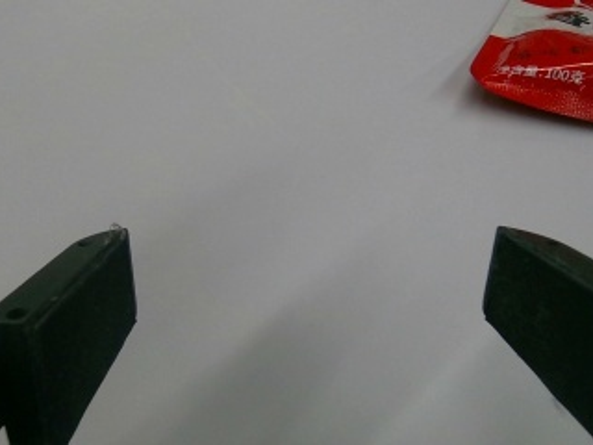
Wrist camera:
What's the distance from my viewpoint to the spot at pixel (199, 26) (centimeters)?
approx. 27.0 cm
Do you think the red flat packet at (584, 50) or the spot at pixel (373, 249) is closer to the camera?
the spot at pixel (373, 249)
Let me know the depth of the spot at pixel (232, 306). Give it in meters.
approx. 0.153 m
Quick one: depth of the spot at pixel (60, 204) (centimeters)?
approx. 18.1 cm
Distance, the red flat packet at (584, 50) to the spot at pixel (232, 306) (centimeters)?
approx. 20.9 cm
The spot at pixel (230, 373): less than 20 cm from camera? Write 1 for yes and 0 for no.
1
